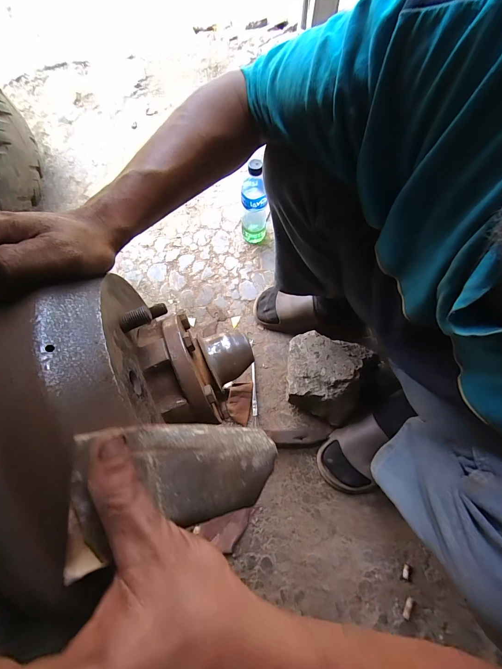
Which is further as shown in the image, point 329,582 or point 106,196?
point 329,582

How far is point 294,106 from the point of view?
0.833 ft

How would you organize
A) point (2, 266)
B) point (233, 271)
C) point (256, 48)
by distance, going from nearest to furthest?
point (2, 266), point (233, 271), point (256, 48)

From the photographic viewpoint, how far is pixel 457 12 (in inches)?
6.05

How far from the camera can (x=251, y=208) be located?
676 millimetres

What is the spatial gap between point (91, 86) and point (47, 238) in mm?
1154

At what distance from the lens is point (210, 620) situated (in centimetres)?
13.6

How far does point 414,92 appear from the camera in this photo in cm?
19.1

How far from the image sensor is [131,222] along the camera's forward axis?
0.814 ft

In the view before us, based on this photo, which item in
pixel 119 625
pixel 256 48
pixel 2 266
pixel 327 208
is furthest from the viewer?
pixel 256 48

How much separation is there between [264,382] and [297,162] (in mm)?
498

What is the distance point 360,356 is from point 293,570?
1.406 feet

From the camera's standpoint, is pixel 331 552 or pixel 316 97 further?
pixel 331 552

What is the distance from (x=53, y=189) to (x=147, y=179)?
2.819 feet

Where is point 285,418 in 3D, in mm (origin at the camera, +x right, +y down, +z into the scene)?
(76, 185, 671)

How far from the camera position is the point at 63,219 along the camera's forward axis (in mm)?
204

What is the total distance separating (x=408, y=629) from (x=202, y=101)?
84.7 cm

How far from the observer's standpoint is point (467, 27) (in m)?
0.15

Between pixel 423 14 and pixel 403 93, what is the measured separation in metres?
0.04

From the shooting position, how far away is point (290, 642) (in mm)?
145

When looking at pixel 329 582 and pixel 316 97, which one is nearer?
pixel 316 97

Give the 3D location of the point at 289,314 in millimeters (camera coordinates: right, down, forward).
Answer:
(90, -49, 702)

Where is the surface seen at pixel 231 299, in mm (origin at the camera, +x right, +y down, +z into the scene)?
(-52, -94, 765)
